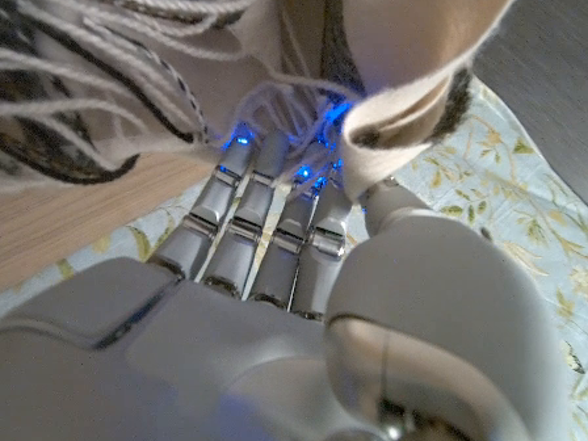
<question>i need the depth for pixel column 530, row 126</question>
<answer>55.9 inches</answer>
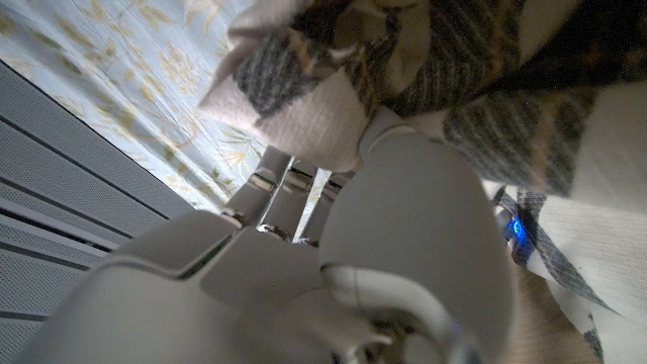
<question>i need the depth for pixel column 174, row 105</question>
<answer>19.9 inches</answer>
